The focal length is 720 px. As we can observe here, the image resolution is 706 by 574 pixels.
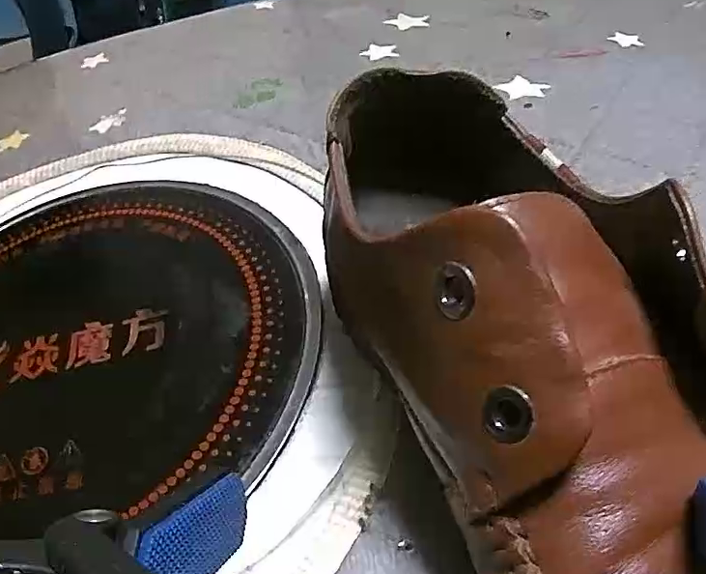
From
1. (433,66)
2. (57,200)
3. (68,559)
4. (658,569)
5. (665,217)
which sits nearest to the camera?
(68,559)

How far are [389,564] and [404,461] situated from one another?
0.119 ft

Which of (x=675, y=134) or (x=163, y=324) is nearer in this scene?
(x=163, y=324)

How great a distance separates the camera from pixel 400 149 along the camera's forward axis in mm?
245

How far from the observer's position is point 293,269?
0.304 meters

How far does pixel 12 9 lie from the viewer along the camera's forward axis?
1.143m

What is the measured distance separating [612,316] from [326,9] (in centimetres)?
41.5

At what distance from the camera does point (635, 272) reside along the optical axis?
171 mm

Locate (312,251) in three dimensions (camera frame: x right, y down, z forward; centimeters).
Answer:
(-1.8, -1.5, 30.8)

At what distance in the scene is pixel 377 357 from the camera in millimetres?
204

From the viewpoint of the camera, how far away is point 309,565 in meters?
0.201

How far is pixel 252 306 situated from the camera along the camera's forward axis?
289mm

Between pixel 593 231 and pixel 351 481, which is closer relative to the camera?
pixel 593 231

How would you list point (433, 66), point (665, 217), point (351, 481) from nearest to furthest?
point (665, 217) < point (351, 481) < point (433, 66)

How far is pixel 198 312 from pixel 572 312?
184mm

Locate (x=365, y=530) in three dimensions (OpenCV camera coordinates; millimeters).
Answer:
(2, 73, 207)

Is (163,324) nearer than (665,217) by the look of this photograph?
No

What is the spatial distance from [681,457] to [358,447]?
0.112 m

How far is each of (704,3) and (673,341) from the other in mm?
416

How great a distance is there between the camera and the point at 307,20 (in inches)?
19.25

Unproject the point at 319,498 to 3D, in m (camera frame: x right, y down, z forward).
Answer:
(-0.012, 0.066, 0.218)

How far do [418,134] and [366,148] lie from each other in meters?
0.019

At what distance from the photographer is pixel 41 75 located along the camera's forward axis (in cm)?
49.9
